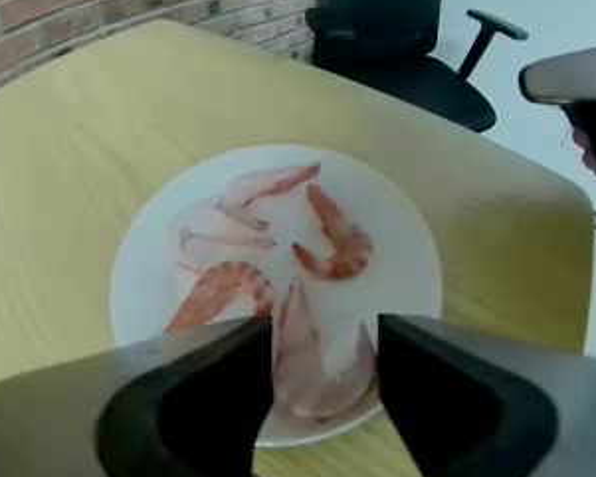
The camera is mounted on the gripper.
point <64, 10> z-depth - 15 in.
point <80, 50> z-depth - 13 in.
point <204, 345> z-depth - 4 in.
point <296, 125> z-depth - 8 in.
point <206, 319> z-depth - 5 in.
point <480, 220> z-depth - 6 in.
